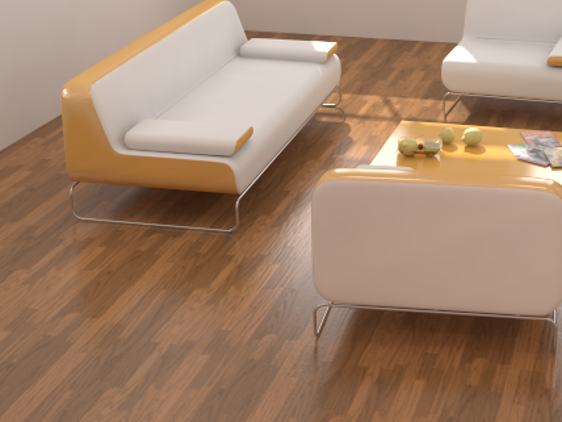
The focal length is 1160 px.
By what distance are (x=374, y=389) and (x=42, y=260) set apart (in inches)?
70.3

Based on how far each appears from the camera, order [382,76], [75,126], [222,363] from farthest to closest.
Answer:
1. [382,76]
2. [75,126]
3. [222,363]

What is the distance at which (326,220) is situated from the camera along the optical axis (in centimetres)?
418

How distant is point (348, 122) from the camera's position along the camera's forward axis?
6.84 m

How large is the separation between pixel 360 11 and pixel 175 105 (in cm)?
311

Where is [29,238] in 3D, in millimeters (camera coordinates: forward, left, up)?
(5400, 1119, -119)

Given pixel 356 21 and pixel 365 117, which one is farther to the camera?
pixel 356 21

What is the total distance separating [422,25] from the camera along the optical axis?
8607mm

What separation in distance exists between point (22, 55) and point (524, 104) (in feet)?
9.76

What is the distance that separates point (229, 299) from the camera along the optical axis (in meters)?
4.76

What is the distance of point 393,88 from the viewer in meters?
7.48

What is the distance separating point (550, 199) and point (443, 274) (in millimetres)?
481

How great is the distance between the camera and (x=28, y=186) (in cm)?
602

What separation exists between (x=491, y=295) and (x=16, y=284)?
2.00m

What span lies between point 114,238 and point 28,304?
0.68 meters

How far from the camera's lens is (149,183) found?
5.41m

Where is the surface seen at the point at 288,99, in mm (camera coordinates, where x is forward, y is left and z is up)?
(6109, -39, 585)

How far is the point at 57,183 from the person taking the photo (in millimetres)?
6043

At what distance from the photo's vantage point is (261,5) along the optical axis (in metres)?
8.95

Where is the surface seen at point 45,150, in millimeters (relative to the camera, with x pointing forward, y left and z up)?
(6524, 1275, 334)

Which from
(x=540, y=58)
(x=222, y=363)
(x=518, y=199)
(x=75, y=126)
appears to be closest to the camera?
(x=518, y=199)

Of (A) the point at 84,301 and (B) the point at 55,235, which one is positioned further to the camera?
(B) the point at 55,235

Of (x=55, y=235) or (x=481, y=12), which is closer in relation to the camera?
(x=55, y=235)
